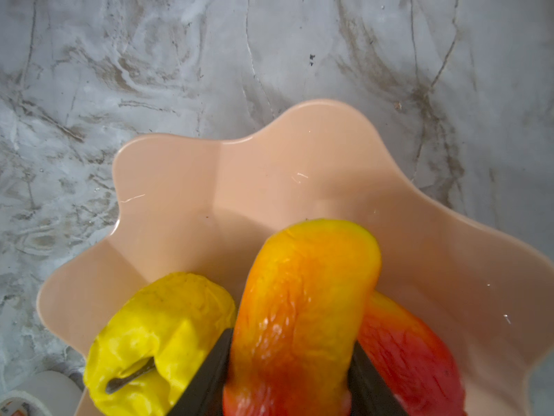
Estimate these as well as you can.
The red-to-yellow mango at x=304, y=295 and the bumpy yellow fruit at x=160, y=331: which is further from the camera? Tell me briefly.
the bumpy yellow fruit

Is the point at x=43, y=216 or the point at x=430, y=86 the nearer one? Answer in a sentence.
That's the point at x=430, y=86.

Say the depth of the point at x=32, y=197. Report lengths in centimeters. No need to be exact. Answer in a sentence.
It's 23 centimeters away.

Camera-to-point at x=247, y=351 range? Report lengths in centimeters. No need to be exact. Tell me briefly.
Close to 7 centimeters.

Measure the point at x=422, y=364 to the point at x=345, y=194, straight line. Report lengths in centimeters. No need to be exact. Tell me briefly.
Straight line: 7 centimeters.

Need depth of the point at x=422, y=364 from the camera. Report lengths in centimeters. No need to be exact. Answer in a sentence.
That's 9 centimeters.

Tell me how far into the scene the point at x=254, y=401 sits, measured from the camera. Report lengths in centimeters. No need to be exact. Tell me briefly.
Somewhere near 7 centimeters.

